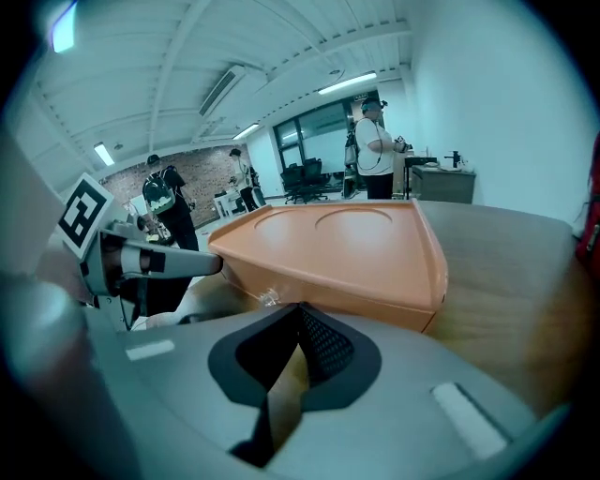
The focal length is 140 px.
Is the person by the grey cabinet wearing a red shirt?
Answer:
No, that person's shirt is white.
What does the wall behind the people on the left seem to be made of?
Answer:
Exposed brick
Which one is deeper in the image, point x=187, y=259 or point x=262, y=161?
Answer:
Point x=262, y=161
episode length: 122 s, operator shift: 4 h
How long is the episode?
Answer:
The episode is 122 s long.
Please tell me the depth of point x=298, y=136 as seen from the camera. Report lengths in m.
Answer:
3.88 meters
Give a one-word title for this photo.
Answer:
Workspace
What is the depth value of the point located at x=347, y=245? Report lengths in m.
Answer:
0.11 meters
